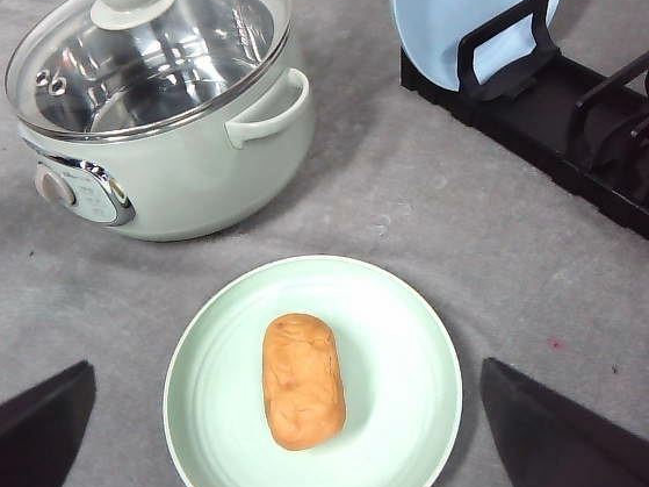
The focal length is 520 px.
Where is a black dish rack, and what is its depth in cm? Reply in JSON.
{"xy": [572, 121], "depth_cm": 40.1}
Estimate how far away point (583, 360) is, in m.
0.35
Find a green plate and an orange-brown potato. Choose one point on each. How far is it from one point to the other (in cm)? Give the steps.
Green plate: pixel (355, 481), depth ≈ 33.0 cm
Orange-brown potato: pixel (302, 379), depth ≈ 31.5 cm
Offset in the image plane ≈ 7.5 cm
Depth offset = 33.0 - 31.5 = 1.5 cm
Straight-line distance = √(offset in the image plane² + depth offset²) = √(7.5² + 1.5²) = 7.6 cm
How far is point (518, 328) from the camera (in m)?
0.37
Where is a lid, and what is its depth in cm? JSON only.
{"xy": [144, 51], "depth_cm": 52.7}
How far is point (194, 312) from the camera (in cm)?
43.1
